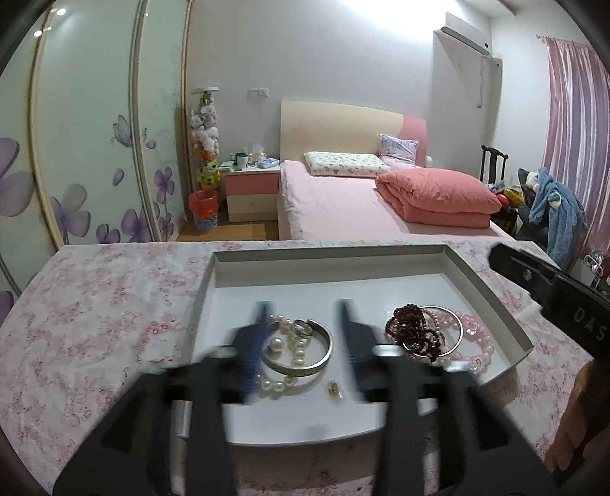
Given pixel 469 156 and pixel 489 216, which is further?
pixel 469 156

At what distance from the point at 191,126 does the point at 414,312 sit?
2053 millimetres

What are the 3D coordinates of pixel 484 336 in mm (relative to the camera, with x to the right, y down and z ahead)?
(196, 96, 186)

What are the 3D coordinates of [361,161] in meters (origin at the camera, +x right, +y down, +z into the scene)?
(0.463, -0.691, 1.767)

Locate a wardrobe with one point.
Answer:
[88, 152]

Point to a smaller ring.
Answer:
[303,330]

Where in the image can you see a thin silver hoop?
(461, 332)

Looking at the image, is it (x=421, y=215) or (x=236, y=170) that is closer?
(x=421, y=215)

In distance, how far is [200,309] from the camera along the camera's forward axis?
19.9 cm

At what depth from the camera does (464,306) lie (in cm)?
23.9

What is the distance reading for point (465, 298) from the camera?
252mm

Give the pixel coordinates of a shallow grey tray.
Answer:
[492, 301]

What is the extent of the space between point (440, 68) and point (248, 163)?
7.465ft

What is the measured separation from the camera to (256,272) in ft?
0.885

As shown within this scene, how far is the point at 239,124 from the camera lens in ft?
5.987

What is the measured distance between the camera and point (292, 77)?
1659 mm

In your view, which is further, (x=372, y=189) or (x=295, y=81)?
(x=295, y=81)

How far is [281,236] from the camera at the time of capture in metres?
1.496

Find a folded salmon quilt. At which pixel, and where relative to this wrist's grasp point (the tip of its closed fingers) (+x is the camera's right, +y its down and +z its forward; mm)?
(439, 194), offset (691, -307, 912)

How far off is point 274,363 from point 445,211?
1210mm

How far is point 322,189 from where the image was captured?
144.6 centimetres

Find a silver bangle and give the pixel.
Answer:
[305, 363]

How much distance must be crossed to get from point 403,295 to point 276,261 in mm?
156
